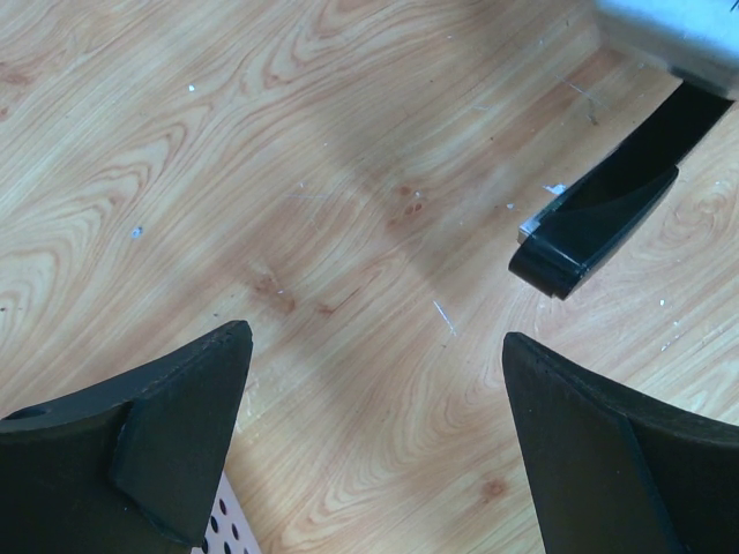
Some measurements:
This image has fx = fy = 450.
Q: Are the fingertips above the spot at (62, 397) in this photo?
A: Yes.
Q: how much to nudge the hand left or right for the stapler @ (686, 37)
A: 62 mm right.
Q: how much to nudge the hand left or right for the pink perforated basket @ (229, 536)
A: 73 mm left.
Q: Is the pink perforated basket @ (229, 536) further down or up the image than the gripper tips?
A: Down.
